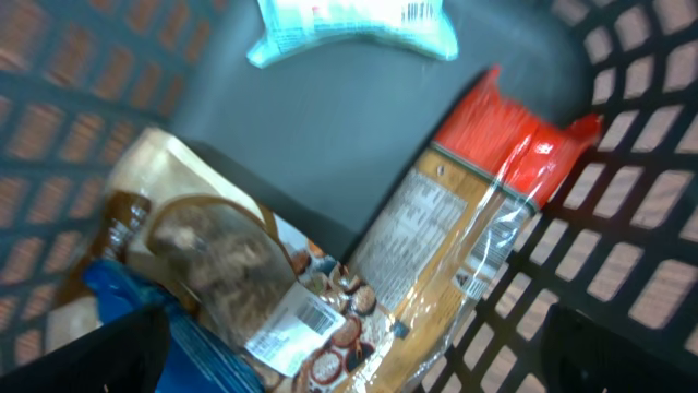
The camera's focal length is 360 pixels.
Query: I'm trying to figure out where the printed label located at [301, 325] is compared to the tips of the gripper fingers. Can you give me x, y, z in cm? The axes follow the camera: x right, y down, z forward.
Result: (-2.9, 4.4, 11.9)
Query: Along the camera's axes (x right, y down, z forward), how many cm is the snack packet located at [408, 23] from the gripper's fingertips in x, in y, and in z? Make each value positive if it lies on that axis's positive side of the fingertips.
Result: (3.3, -13.1, 10.1)
